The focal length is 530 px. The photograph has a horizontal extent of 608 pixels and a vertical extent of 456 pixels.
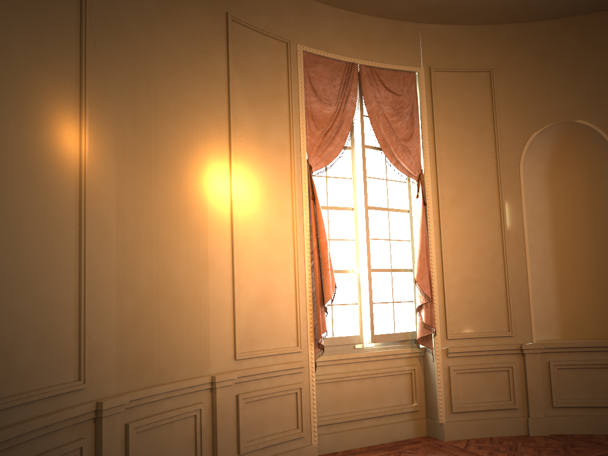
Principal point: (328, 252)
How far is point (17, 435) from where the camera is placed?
7.71ft

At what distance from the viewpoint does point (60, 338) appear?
2.74 m

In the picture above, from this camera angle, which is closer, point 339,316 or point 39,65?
point 39,65

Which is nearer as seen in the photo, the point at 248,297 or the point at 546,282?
the point at 248,297

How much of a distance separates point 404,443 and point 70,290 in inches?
137

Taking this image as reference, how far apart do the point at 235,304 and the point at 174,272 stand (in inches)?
24.3

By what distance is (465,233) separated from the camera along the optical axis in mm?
5373

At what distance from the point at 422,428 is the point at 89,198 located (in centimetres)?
387

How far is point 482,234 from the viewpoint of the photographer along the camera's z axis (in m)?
5.39

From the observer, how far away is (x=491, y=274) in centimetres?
536

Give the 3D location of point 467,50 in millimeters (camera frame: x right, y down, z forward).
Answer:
(1475, -2135, 5578)

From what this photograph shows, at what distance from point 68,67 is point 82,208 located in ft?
2.56

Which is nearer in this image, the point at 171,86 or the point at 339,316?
the point at 171,86

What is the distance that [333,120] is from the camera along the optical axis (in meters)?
4.94

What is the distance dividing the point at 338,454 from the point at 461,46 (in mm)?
4309

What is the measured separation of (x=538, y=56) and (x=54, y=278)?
5104 mm

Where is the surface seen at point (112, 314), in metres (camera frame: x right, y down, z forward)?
(-1.28, 0.37, 3.12)

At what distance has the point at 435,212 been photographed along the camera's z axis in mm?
5341

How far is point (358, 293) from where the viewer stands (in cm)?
516

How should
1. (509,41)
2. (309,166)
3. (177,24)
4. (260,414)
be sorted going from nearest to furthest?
(177,24), (260,414), (309,166), (509,41)

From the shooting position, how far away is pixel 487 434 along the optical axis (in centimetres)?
516

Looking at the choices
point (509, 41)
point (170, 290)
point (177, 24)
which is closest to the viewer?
point (170, 290)

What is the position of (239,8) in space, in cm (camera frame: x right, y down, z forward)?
(-75, -206, 444)
